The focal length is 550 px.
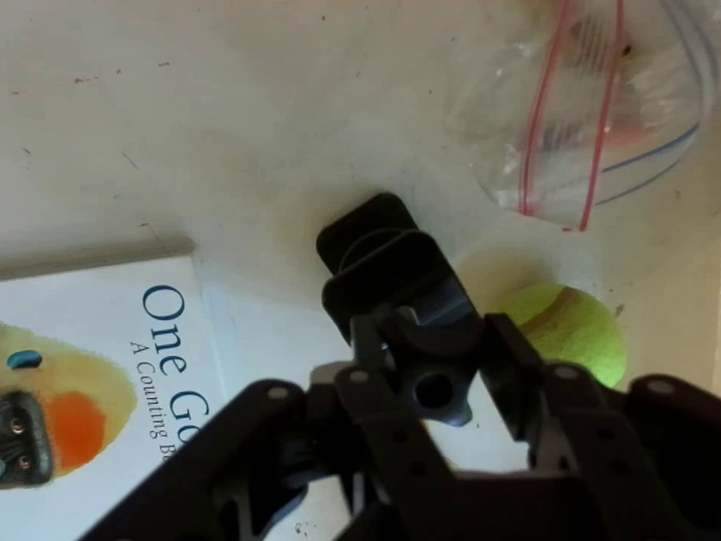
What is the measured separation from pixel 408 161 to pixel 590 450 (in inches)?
6.97

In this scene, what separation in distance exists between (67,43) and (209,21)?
56 mm

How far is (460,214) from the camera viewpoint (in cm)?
26.4

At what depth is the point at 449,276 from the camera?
0.20m

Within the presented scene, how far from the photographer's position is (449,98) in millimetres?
244

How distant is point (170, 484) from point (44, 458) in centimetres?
22.1

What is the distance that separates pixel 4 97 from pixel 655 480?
24.9cm

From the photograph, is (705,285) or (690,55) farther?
(705,285)

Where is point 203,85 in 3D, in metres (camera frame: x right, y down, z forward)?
(-0.065, -0.076, 0.225)

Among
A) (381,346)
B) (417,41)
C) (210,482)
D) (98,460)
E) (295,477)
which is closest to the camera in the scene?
(210,482)

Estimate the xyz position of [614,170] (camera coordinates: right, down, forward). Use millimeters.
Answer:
(76, -30, 169)

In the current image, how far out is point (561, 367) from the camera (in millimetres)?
130

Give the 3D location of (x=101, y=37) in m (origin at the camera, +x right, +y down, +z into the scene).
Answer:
(-0.102, -0.091, 0.213)

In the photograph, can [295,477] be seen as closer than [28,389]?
Yes

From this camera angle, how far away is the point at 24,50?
8.28 inches

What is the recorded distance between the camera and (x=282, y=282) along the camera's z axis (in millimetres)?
262

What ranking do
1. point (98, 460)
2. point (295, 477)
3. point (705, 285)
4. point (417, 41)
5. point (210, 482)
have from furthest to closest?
point (705, 285) → point (98, 460) → point (417, 41) → point (295, 477) → point (210, 482)

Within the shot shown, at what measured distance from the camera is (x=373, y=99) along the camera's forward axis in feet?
0.78

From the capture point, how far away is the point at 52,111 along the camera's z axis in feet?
0.72

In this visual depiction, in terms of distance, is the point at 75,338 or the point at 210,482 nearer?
the point at 210,482

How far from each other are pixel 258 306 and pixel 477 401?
0.434ft

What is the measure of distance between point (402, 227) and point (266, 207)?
0.06 metres

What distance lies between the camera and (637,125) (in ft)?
0.53
